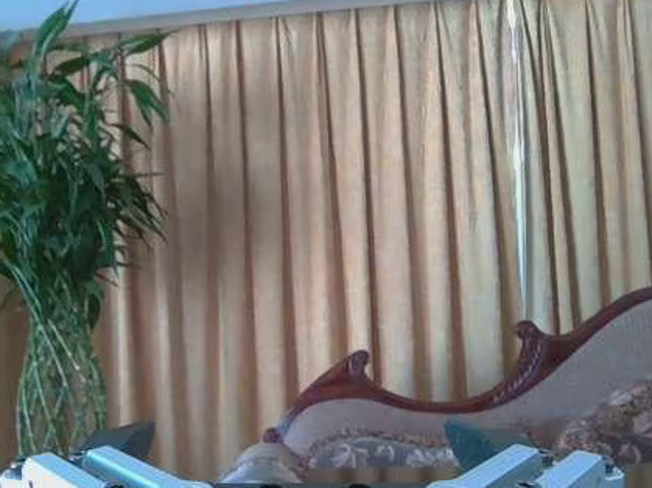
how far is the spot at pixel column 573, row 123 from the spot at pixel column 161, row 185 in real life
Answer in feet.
roughly 5.9 feet
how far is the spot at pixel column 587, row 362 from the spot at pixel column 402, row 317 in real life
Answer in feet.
roughly 2.6 feet
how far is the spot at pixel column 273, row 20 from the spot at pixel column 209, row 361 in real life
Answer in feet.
roughly 5.1 feet
